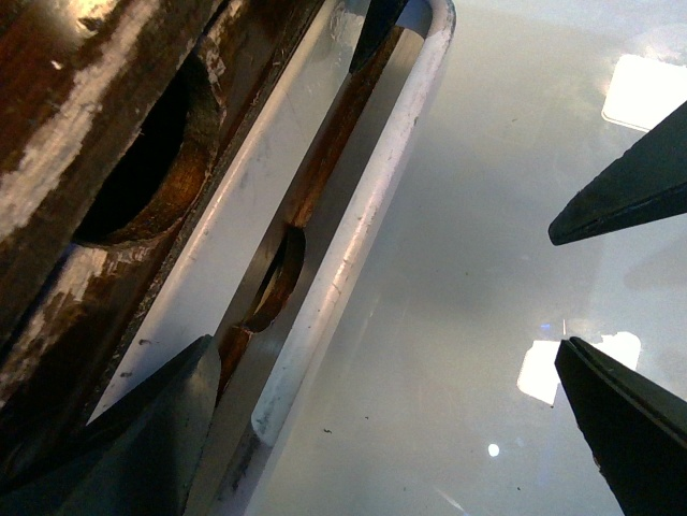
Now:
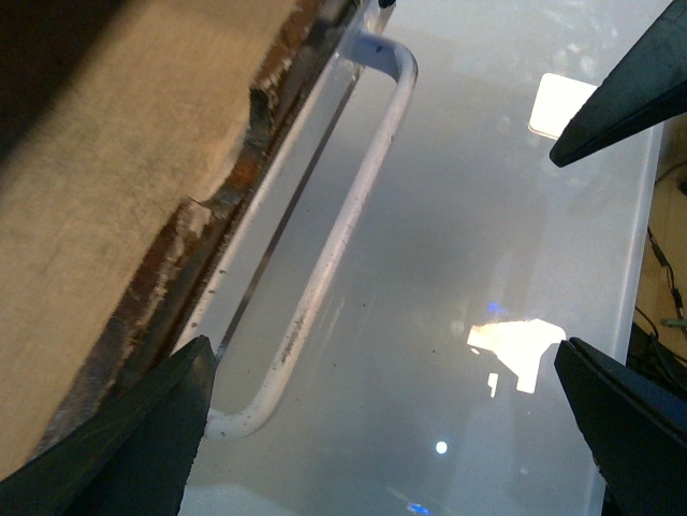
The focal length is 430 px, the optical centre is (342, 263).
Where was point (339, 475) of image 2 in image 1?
out of view
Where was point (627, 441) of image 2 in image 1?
on the gripper
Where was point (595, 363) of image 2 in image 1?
on the gripper
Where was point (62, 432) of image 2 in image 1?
on the gripper
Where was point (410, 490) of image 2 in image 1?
out of view
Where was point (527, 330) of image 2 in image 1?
out of view
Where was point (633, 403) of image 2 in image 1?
on the gripper
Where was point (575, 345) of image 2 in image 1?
on the gripper
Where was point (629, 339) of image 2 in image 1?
out of view
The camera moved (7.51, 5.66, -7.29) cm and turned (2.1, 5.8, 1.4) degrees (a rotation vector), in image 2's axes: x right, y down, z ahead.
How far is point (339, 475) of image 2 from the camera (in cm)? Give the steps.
Same point in image 1: out of view, so can't triangulate
Depth by eye ≈ 28.1 cm
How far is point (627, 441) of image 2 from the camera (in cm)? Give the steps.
Same point in image 1: it moves with the camera, so can't triangulate
Depth by eye ≈ 8.0 cm
